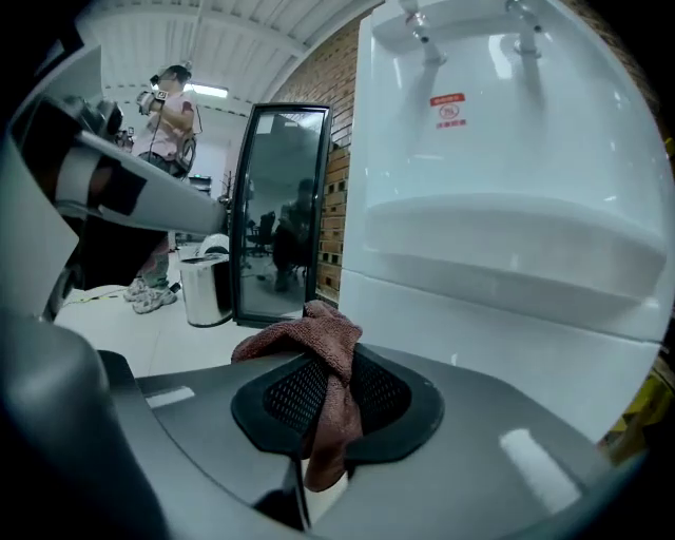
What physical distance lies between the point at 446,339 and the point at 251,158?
0.818 metres

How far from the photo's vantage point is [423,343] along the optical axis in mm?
102

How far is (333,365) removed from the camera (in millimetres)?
83

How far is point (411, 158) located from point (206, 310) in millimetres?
887

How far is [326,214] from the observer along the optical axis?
81.1cm

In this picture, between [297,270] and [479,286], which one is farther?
[297,270]

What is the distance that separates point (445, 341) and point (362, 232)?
106mm

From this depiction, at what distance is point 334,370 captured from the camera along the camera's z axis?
85 millimetres

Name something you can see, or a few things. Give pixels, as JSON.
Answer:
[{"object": "person", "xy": [169, 104]}]

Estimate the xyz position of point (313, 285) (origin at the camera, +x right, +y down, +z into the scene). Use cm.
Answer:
(-11.2, 8.0, 64.5)

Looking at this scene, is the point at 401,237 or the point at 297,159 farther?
the point at 297,159

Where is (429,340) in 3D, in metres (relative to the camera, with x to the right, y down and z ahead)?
(0.063, 0.053, 0.098)

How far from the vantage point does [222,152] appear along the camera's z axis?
2.441 metres

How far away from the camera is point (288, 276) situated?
0.652m

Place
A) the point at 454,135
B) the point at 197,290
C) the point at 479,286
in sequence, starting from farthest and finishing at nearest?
1. the point at 197,290
2. the point at 454,135
3. the point at 479,286

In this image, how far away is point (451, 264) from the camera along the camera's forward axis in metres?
0.086

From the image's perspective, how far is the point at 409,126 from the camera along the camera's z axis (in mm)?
120

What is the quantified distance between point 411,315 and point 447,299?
0.095 feet
